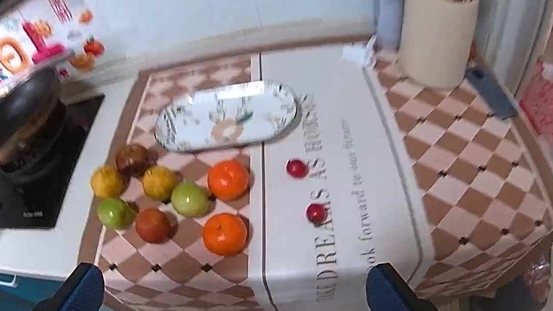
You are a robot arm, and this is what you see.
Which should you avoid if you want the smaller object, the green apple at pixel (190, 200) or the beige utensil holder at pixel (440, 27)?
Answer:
The beige utensil holder
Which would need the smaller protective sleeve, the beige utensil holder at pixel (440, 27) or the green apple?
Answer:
The green apple
